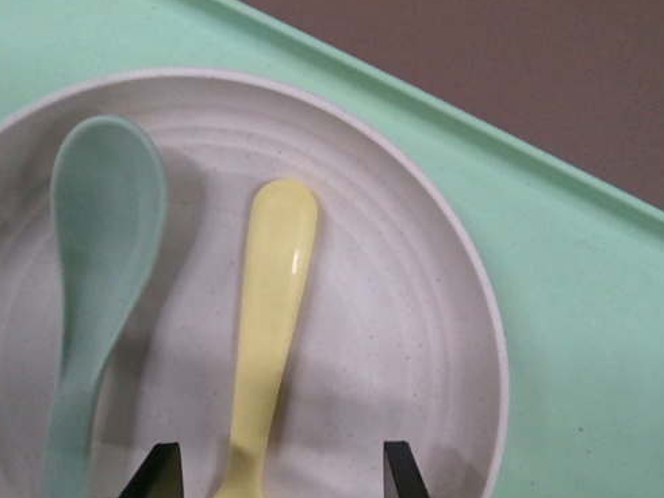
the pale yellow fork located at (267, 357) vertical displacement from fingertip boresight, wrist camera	Up by 3.1cm.
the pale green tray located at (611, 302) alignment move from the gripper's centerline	Right by 11.4cm, then up by 4.9cm.
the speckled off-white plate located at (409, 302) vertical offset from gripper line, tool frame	Up by 4.8cm.
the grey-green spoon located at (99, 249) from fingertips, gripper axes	Left by 6.0cm, then up by 6.7cm, then forward by 1.4cm.
